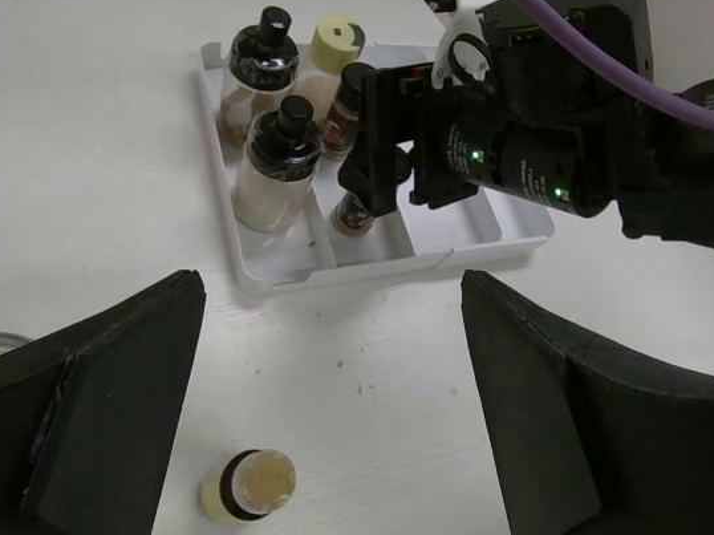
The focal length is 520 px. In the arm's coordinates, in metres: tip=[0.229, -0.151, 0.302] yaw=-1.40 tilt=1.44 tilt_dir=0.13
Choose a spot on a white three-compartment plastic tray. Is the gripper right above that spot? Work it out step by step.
White three-compartment plastic tray: at (494, 226)
Spot straight below the gripper: (225, 440)
Offset right in the picture ≈ 0.246 m
Offset up in the picture ≈ 0.213 m
Picture right, in the arm's axes = (cos(yaw), sin(yaw)) = (cos(-1.40), sin(-1.40)) = (0.170, -0.985)
Picture up, in the arm's axes = (-sin(yaw), cos(yaw)) = (0.985, 0.170)
Move = offset right × picture right + offset up × picture up = 0.246 × (0.170, -0.985) + 0.213 × (0.985, 0.170) = (0.252, -0.206) m
New position = tip + move = (0.229, -0.151) + (0.252, -0.206) = (0.481, -0.357) m
Length of the move = √(0.252² + (-0.206)²) = 0.325 m
Lined up (within 0.02 m)? 0.325 ≥ 0.02, so no
